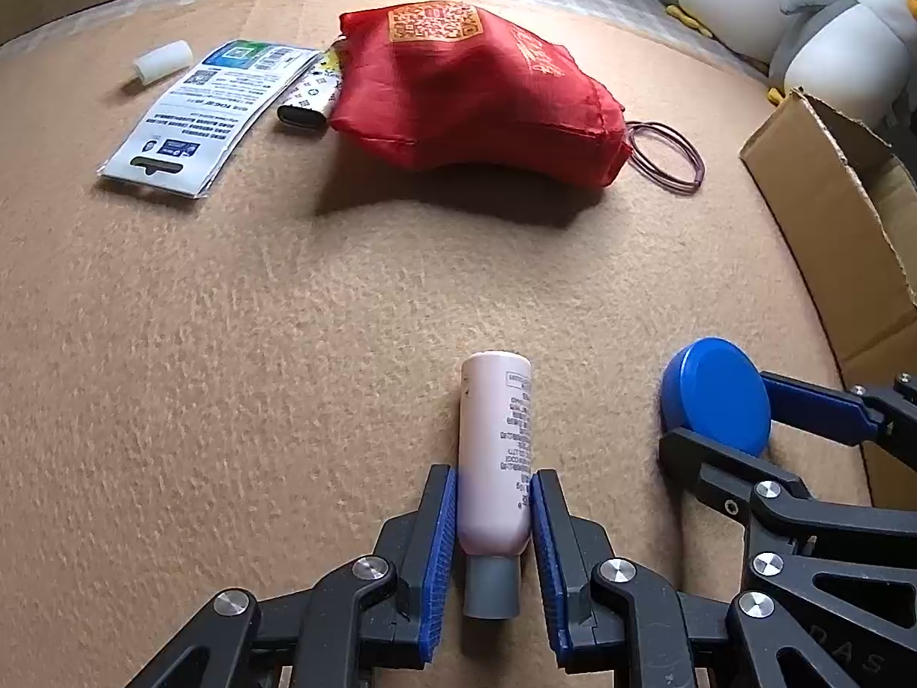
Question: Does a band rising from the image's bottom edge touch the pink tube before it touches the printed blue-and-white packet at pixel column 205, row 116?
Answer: Yes

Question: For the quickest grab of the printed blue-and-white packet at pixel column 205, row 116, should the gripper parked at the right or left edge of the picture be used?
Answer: Left

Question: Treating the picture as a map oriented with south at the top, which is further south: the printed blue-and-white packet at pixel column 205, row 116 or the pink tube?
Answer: The printed blue-and-white packet

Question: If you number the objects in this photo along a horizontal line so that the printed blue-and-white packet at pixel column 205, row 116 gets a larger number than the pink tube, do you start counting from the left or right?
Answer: Right

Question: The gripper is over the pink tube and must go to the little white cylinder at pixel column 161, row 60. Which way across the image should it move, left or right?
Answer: Left

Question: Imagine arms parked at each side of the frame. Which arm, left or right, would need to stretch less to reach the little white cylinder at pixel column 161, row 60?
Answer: Left

